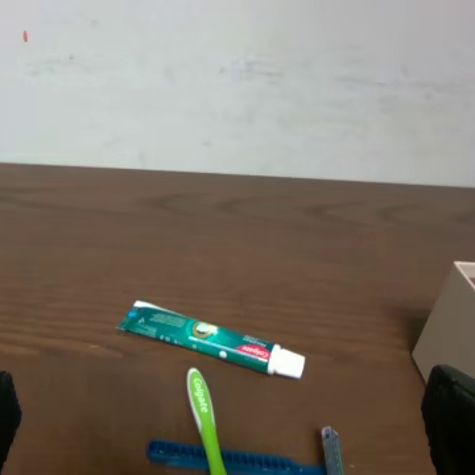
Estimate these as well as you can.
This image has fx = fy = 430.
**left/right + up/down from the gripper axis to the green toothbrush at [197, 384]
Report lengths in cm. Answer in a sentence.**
The in-plane displacement from the gripper axis to the green toothbrush at [197, 384] amounts to 1 centimeter left and 14 centimeters down.

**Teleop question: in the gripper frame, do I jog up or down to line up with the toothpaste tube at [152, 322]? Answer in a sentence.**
In the gripper frame, pointing straight at the toothpaste tube at [152, 322] requires the gripper to move down.

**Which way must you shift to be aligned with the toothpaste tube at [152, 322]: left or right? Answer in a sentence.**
The side of the gripper that the toothpaste tube at [152, 322] is on is the left.

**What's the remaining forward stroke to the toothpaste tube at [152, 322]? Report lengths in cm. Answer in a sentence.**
The forward distance from the fingertips along the gripper's pointing direction to the toothpaste tube at [152, 322] is 20 centimeters.

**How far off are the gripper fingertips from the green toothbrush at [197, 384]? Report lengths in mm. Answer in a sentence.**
The green toothbrush at [197, 384] lies roughly 195 millimeters from the fingertips.

